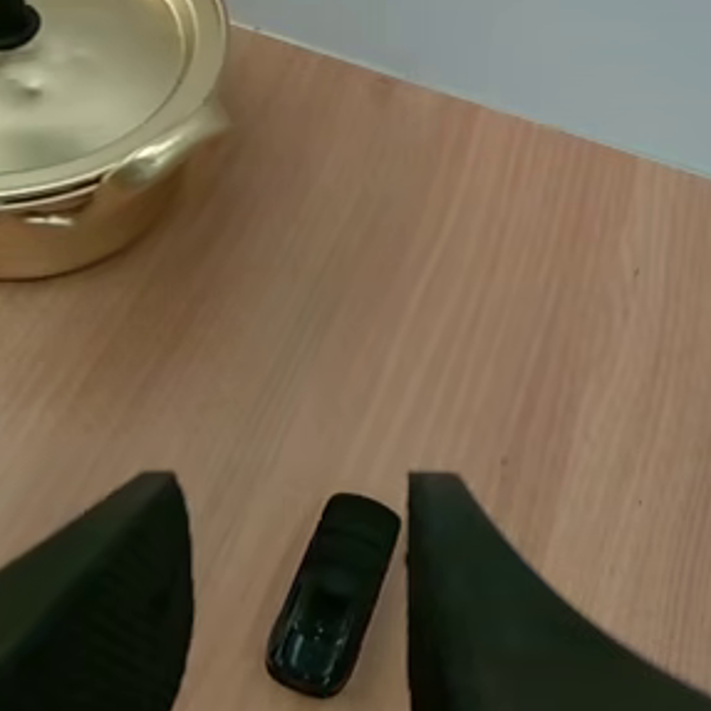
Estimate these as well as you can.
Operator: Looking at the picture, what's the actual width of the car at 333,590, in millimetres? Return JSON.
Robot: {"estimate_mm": 27}
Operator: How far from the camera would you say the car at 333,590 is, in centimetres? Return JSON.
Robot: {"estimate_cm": 30.7}
